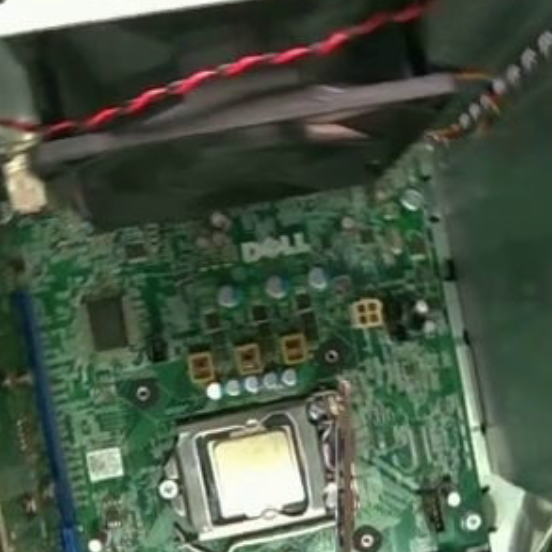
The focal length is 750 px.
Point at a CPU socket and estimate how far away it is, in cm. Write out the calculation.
Pixel: (247, 468)
Edge pixels: (171, 487), (322, 458)
Size in the image = √((322 − 171)² + (487 − 458)²) = 154 px
Real size ≈ 6.0 cm
Depth = focal length × real size ÷ size in the image = 750 × 6.0 ÷ 154 = 29.2 cm
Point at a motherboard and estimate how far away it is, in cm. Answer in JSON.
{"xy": [74, 415], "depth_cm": 28.9}
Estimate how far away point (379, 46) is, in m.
0.15
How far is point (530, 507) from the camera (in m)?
0.32
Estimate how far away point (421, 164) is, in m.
0.30
